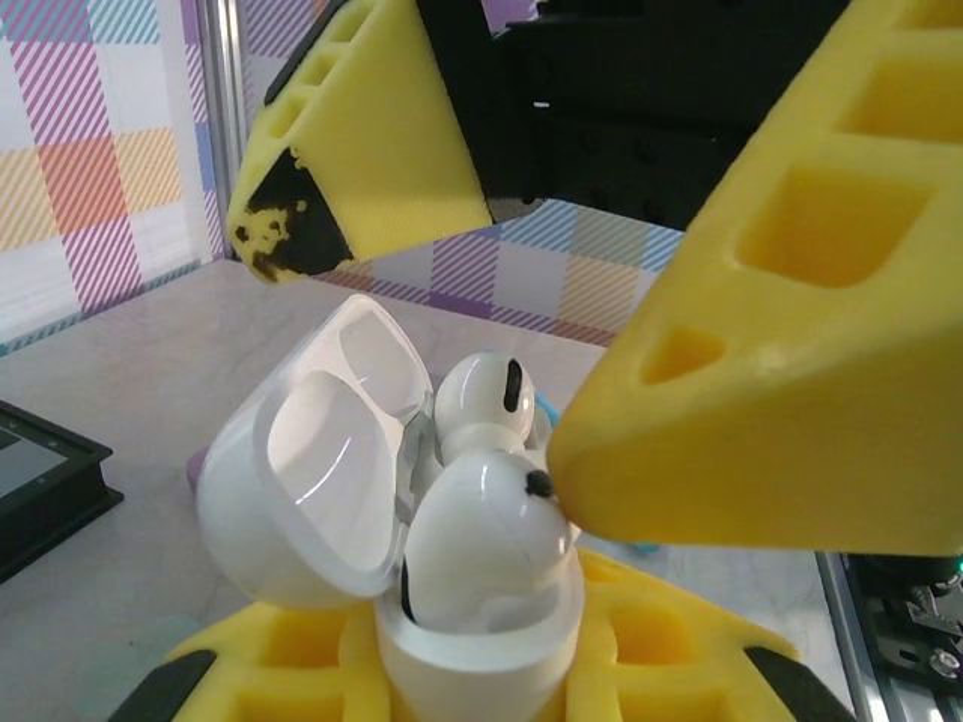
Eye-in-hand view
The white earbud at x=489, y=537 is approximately 15 mm in width.
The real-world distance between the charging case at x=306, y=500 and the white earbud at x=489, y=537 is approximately 18 mm.
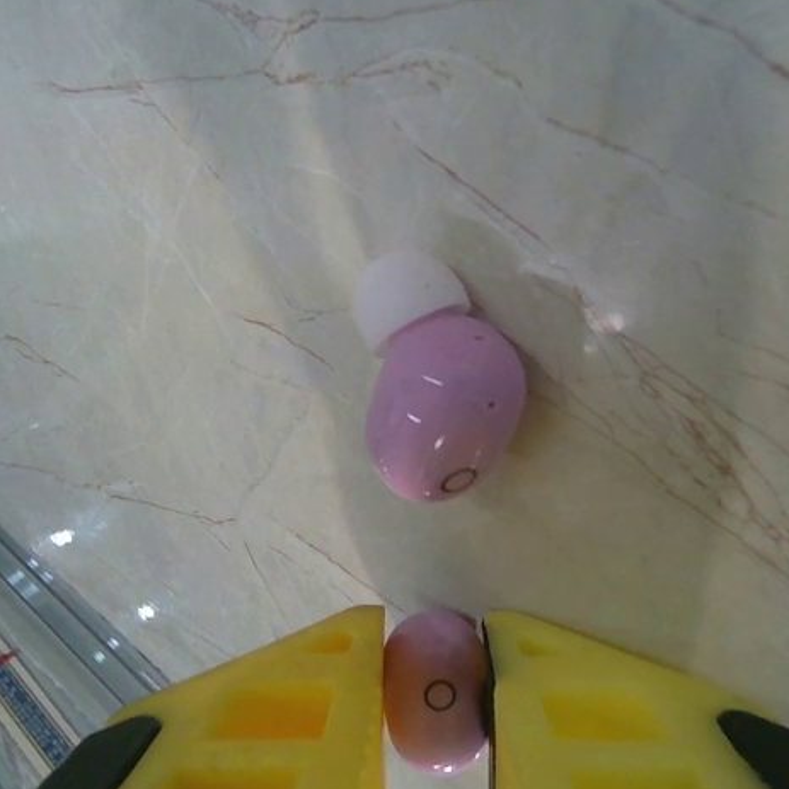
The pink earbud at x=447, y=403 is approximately 15 mm in width.
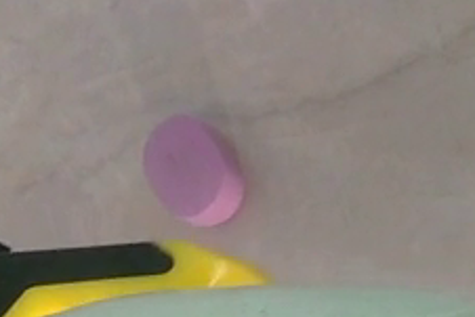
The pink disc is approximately 59 mm in width.
